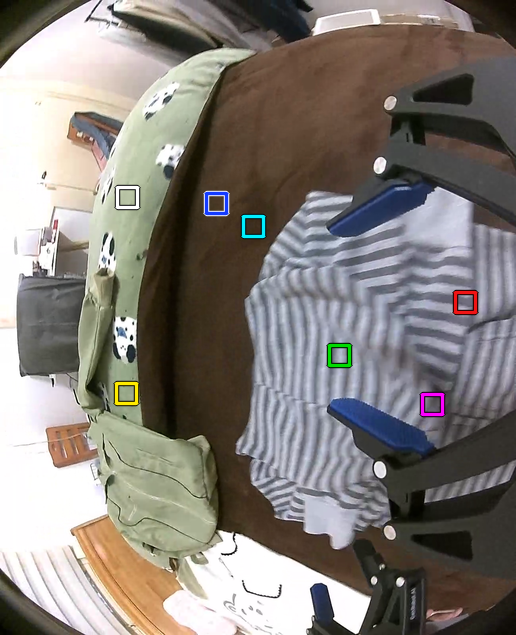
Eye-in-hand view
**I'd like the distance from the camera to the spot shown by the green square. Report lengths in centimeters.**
25.2cm

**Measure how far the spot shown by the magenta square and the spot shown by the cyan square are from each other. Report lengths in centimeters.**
35.4cm

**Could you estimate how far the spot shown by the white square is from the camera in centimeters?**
41.7cm

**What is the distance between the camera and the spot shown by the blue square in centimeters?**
42.5cm

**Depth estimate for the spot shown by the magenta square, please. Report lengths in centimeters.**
20.3cm

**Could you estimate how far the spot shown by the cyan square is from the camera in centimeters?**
37.4cm

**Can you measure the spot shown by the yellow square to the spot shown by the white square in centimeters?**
42.4cm

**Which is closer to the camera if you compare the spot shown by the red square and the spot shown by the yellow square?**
The spot shown by the red square

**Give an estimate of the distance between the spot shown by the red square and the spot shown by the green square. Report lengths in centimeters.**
14.8cm

